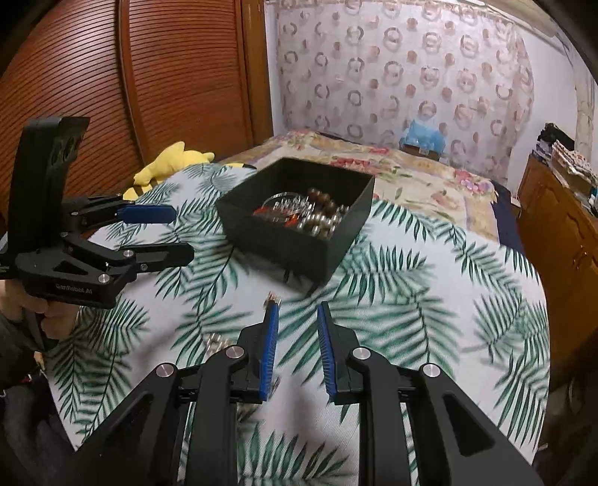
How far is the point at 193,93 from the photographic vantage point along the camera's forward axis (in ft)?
2.775

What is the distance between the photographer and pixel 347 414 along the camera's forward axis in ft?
0.419

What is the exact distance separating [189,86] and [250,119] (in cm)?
50.7

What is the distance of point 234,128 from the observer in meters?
1.175

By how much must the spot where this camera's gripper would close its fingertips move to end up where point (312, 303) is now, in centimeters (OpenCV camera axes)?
(1.1, 0.8, 6.8)

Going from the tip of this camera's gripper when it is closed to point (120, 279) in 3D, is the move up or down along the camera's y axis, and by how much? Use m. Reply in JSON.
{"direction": "up", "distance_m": 0.021}

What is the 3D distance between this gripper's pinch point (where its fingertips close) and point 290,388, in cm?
6.4

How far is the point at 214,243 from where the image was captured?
26.2 centimetres

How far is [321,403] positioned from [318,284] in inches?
4.23

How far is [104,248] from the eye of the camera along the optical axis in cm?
10.7

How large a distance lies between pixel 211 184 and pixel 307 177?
192 mm

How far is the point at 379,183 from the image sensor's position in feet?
3.087

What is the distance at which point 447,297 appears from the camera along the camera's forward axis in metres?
0.185

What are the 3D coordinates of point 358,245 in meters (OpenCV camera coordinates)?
(0.066, -0.007, 0.245)

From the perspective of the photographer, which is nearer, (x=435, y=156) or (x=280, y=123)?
(x=435, y=156)

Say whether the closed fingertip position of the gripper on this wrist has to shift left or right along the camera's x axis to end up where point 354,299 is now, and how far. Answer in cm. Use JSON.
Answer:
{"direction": "right", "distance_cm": 4.8}

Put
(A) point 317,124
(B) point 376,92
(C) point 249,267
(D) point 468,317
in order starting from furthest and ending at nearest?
(A) point 317,124 → (B) point 376,92 → (C) point 249,267 → (D) point 468,317

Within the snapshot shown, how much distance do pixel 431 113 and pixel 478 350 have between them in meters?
1.993

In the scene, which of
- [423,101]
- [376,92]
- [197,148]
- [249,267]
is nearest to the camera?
[249,267]

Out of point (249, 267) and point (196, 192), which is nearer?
point (249, 267)

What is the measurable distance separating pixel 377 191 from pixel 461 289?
2.530ft

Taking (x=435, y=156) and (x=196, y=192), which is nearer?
(x=196, y=192)

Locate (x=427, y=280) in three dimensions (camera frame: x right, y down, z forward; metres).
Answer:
(0.129, 0.028, 0.203)

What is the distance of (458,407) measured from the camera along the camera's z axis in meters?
0.045

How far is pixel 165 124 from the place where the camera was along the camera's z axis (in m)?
0.799

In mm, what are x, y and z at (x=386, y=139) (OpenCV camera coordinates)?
(782, -1001, 1763)

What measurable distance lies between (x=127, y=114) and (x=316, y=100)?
171.1 centimetres
